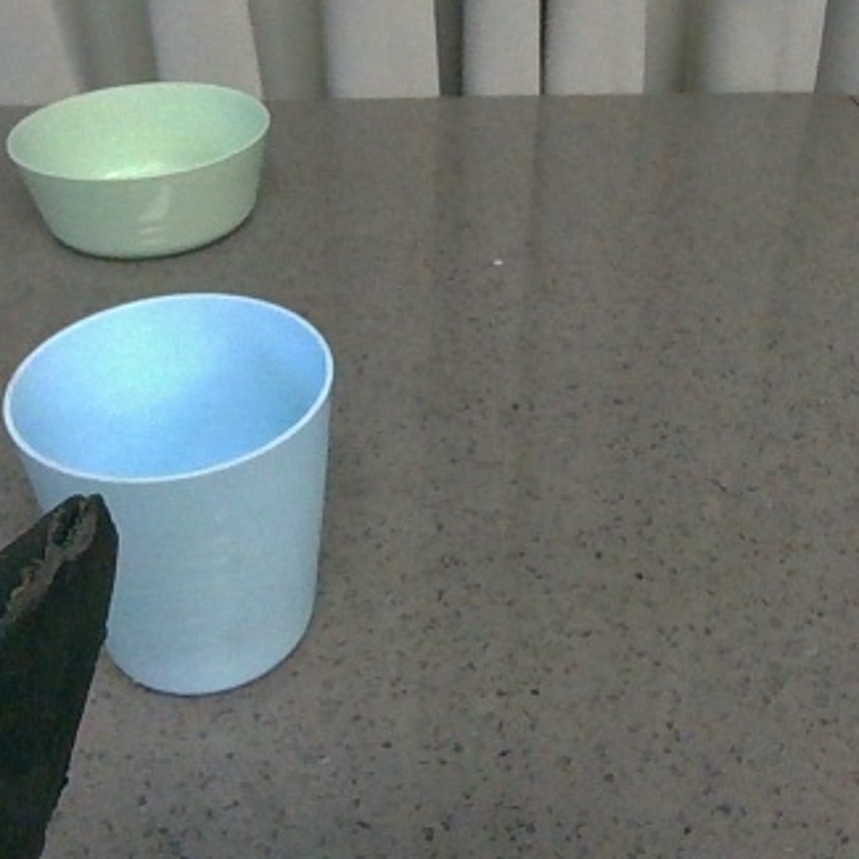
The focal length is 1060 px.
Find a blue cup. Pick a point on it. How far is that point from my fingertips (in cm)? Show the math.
Where the fingertips would meet: pixel (506, 516), depth ≈ 10.0 cm
Blue cup: pixel (178, 405), depth ≈ 29.0 cm
Forward = object depth - fingertip depth = 29.0 - 10.0 = 19.0 cm
Right of the fingertips ≈ -7.5 cm
Down from the fingertips ≈ 1.2 cm
Straight-line distance = √(forward² + right² + down²) = √(19.0² + (-7.5)² + 1.2²) = 20.5 cm
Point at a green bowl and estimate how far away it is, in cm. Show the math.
Position in the image: (186, 175)
Edge pixels: (28, 183), (262, 157)
Size in pixels = √((262 - 28)² + (183 - 157)²) = 235 px
Physical size ≈ 10.1 cm
Distance from the camera = focal length · physical size / size in pixels = 1060 · 10.1 / 235 = 45.6 cm
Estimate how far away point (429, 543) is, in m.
0.32
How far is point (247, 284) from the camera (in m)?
0.45
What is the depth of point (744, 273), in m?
0.46
